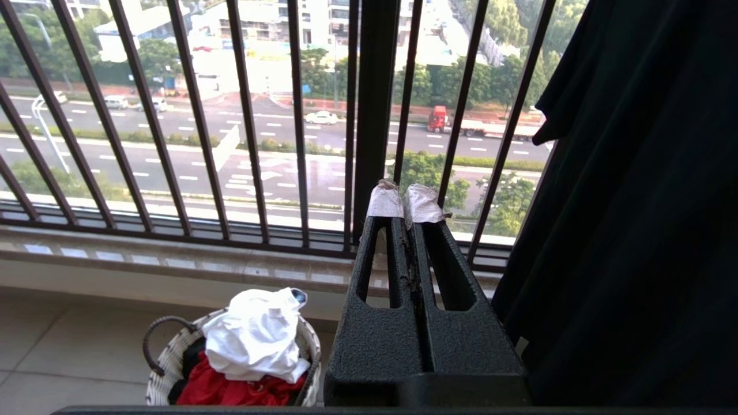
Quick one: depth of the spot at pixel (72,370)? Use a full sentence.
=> From the lens, the spot at pixel (72,370) is about 120.4 centimeters away.
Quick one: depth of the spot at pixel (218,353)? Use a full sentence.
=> From the lens, the spot at pixel (218,353) is about 77.2 centimeters away.
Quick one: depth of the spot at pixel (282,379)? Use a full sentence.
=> From the lens, the spot at pixel (282,379) is about 80.3 centimeters away.
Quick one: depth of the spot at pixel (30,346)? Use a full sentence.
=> From the lens, the spot at pixel (30,346) is about 125.8 centimeters away.
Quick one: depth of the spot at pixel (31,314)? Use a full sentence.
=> From the lens, the spot at pixel (31,314) is about 133.7 centimeters away.
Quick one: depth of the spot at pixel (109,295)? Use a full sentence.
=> From the lens, the spot at pixel (109,295) is about 138.8 centimeters away.
